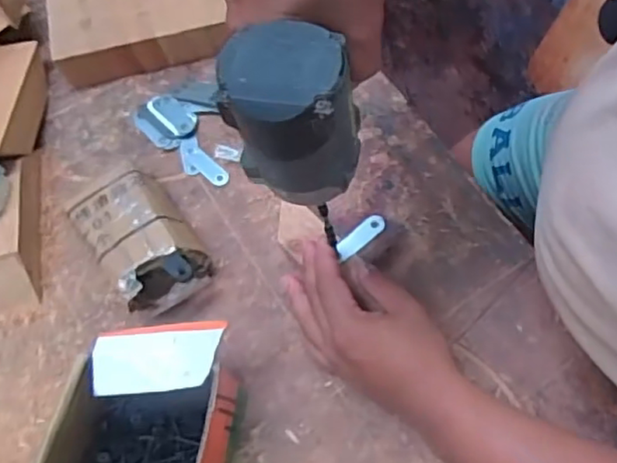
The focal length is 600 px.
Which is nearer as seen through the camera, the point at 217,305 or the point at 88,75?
the point at 217,305

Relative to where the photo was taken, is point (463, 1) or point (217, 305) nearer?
point (217, 305)

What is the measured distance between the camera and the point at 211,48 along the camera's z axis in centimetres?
63.6

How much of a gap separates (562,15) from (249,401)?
4.200 ft

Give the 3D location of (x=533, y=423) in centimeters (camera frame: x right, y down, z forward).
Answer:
(14.8, 12.6, 37.3)

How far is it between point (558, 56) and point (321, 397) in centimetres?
129.9

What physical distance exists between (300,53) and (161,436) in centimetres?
30.1

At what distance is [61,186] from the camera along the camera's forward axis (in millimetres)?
607

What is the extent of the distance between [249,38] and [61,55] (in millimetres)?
389

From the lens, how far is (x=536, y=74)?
153.2cm

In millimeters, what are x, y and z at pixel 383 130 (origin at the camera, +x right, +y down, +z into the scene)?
(75, -97, 572)

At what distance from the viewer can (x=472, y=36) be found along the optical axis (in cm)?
160.2

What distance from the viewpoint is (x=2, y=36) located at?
2.170 feet

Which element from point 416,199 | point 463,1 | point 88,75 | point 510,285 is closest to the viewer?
point 510,285

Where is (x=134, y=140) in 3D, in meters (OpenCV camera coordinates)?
(-0.157, -0.087, 0.617)

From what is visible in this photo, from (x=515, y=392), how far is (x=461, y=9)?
1.509 meters

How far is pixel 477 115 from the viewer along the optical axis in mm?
1591

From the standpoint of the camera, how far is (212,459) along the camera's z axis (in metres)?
0.430

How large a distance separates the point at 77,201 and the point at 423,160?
0.294m

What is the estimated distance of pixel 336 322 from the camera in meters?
0.417

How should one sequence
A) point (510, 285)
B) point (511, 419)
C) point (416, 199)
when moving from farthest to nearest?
point (416, 199) > point (510, 285) > point (511, 419)

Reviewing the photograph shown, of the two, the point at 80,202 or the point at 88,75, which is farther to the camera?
the point at 88,75

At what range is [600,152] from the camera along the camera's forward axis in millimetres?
290
